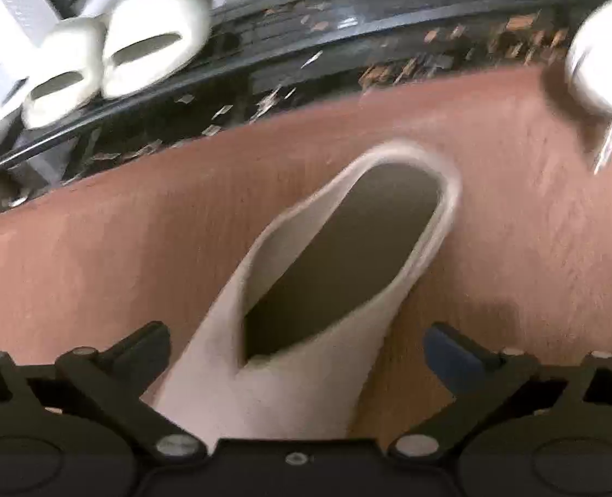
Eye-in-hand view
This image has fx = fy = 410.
1. Tell me the distance between the camera and point (435, 176).
Estimated at 22.3 centimetres.
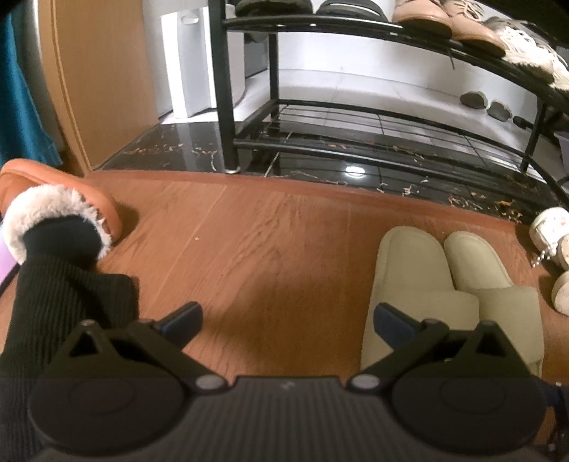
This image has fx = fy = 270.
2. Tell me the distance between the camera and point (199, 277).
Estimated at 28.3 centimetres.
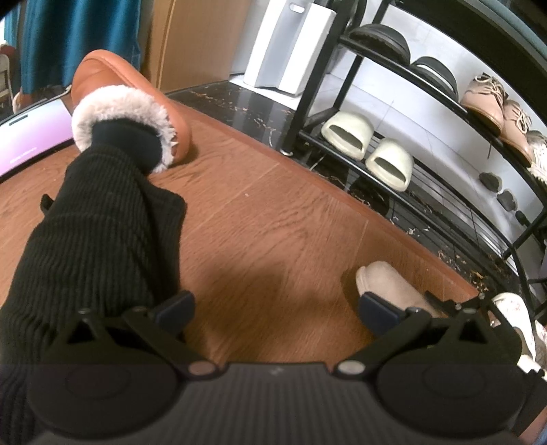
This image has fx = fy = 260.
3. Tell me the distance between the camera and point (361, 262).
Estimated at 36.4 centimetres.
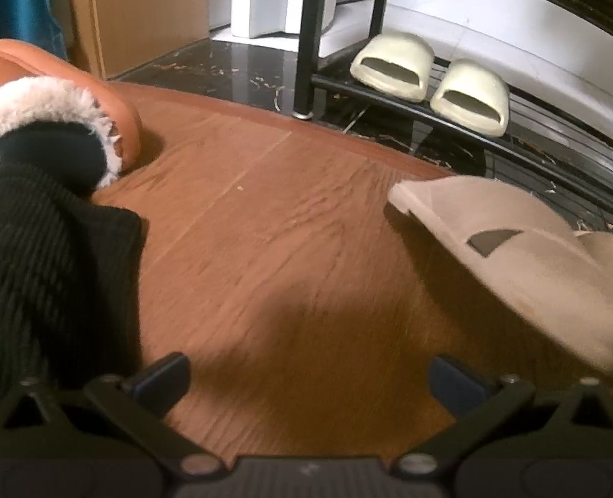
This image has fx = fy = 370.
4. Tell me the distance between the camera and point (148, 465).
Estimated at 5.3 centimetres.
